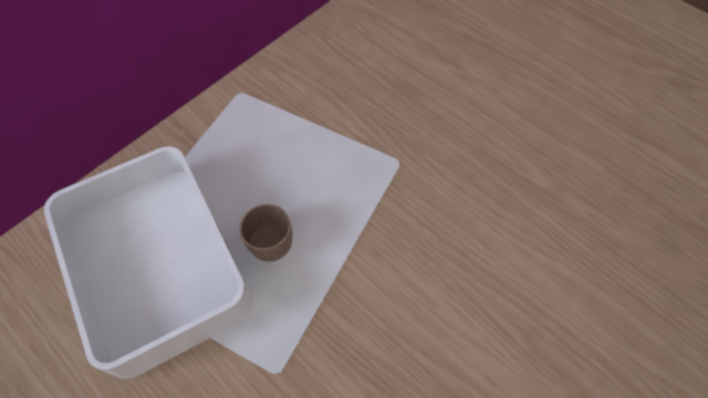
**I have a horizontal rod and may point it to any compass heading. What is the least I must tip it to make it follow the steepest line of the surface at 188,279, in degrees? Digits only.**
0

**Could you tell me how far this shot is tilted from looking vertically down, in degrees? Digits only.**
29

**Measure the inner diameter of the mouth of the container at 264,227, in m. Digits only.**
0.052

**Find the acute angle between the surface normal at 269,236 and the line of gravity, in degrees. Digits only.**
0

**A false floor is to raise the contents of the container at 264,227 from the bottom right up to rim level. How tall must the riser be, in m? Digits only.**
0.040

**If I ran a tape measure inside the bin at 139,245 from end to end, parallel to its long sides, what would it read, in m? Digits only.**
0.209

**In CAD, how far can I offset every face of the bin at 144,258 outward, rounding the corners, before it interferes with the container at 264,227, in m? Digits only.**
0.018

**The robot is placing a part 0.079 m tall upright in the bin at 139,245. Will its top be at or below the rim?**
No

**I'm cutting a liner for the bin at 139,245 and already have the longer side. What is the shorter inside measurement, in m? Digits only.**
0.149

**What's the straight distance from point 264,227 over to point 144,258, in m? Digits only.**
0.141

